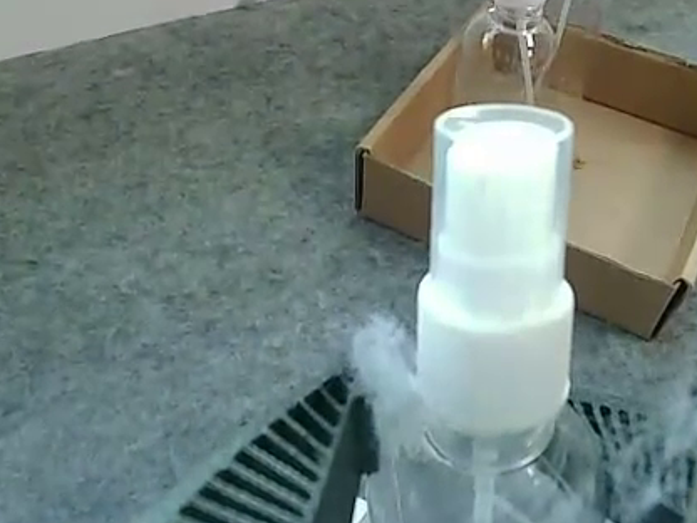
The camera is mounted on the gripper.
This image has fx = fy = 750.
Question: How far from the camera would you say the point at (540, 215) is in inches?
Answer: 3.7in.

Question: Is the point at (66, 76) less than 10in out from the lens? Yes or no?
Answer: No.

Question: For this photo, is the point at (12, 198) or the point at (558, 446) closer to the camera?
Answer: The point at (558, 446).

